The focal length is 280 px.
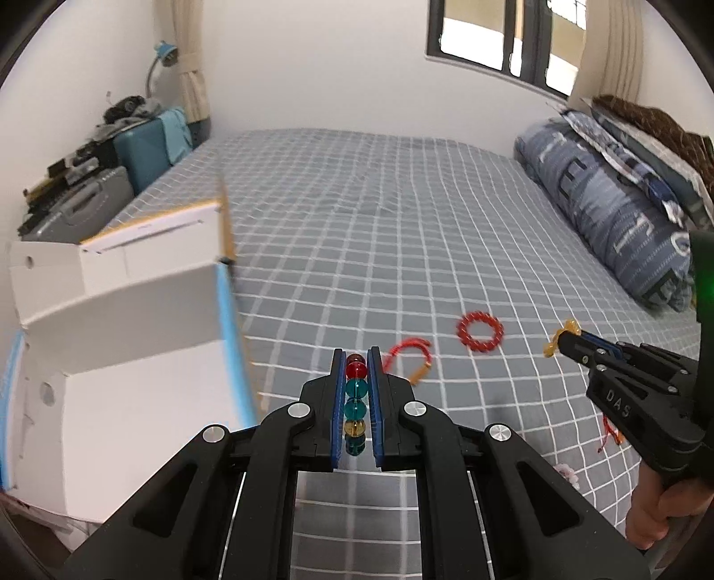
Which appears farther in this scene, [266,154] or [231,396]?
[266,154]

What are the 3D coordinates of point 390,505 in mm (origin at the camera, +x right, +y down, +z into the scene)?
(34, 202, 203)

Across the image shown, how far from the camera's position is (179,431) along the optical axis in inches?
9.10

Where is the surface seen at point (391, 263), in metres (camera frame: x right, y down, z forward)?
(0.063, -0.053, 0.484)

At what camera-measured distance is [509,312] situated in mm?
403

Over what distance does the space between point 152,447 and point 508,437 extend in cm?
33.8

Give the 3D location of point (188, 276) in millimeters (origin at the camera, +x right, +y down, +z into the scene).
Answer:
(-175, -17, 249)

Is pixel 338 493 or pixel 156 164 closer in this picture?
pixel 338 493

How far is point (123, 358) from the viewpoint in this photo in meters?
0.268

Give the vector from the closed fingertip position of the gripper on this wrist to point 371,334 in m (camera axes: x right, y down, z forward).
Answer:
(0.021, 0.020, 0.228)

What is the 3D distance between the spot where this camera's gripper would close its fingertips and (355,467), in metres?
0.171

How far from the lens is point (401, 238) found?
555mm

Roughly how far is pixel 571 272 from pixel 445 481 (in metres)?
0.687

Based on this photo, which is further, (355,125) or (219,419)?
(355,125)

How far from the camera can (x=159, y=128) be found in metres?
0.723

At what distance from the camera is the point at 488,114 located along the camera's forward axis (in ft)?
2.938

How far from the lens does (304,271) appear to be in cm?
45.1

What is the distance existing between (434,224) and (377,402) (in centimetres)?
59.1

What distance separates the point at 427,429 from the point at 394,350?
27.0cm

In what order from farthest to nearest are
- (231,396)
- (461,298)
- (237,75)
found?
(237,75), (461,298), (231,396)

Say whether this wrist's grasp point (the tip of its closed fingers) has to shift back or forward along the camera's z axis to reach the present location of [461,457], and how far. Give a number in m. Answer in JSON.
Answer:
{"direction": "back", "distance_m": 0.074}

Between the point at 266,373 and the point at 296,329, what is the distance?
76 mm

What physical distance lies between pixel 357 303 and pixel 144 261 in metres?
0.405

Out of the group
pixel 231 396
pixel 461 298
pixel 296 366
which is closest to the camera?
pixel 231 396

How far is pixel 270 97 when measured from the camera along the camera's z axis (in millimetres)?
935

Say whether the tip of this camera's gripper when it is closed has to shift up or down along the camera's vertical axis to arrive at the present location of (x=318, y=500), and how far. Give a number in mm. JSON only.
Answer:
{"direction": "down", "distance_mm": 163}

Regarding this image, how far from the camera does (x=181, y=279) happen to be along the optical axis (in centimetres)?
24.8
